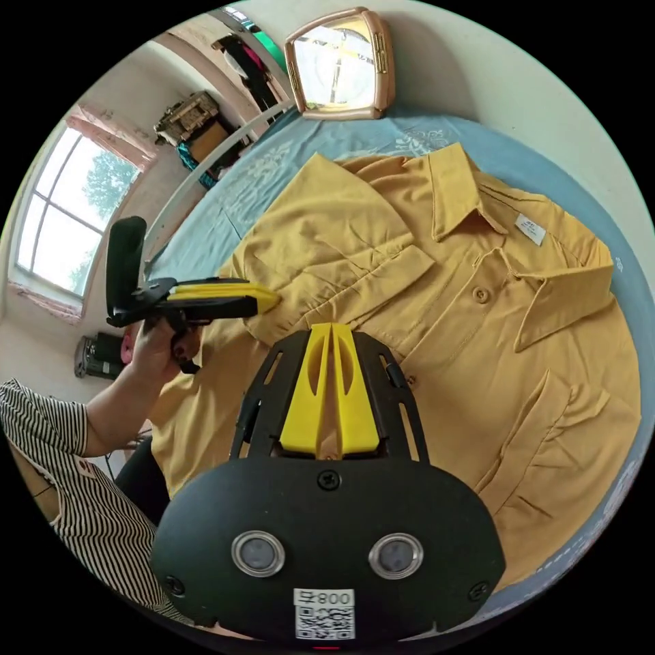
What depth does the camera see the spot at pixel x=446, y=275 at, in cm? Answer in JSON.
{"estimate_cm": 13.9}

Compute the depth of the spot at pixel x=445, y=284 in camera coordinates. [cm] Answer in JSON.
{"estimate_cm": 13.8}

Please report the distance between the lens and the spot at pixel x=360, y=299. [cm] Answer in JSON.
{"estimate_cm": 16.2}

